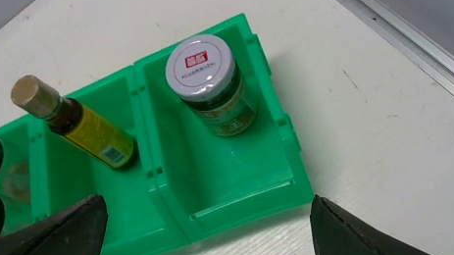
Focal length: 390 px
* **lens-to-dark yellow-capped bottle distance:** 34.0cm
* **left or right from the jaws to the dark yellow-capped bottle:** Left
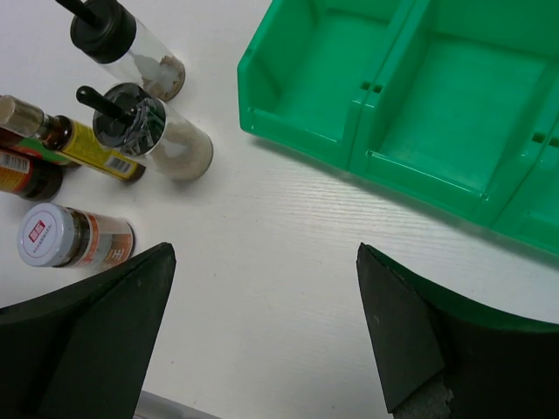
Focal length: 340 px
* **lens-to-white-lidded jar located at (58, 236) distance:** 31.2cm
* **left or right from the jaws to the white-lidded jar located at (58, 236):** Left
